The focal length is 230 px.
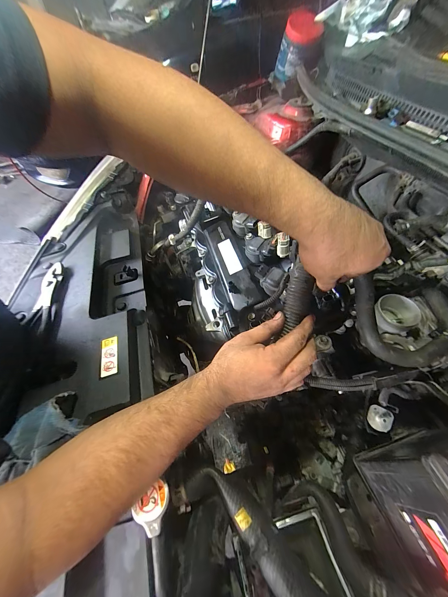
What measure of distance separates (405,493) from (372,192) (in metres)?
0.65

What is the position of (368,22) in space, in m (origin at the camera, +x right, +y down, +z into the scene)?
(0.338, -0.650, 0.519)

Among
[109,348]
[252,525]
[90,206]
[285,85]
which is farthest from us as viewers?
[285,85]

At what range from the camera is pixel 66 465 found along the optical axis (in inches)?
8.93

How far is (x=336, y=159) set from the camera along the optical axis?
749mm

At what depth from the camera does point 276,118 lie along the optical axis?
2.242ft

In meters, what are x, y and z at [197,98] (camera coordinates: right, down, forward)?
(-0.021, -0.153, 0.167)

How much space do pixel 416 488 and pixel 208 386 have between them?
0.774 ft

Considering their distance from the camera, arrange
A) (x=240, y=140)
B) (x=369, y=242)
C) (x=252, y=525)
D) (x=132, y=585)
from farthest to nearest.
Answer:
(x=252, y=525), (x=132, y=585), (x=369, y=242), (x=240, y=140)

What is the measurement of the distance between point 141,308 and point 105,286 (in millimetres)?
111

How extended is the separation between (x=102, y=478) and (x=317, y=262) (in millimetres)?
286

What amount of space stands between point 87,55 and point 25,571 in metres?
0.40

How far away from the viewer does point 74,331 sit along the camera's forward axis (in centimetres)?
40.6

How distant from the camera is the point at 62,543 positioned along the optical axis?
7.68 inches

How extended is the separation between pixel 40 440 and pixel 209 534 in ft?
0.76

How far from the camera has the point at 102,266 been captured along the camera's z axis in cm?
52.2

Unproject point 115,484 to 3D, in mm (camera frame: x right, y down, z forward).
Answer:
(-103, 175, 221)

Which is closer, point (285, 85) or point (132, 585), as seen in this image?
point (132, 585)

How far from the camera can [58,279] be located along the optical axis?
0.48m

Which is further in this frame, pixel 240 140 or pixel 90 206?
pixel 90 206

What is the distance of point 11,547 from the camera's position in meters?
0.18

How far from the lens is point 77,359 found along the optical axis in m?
0.37
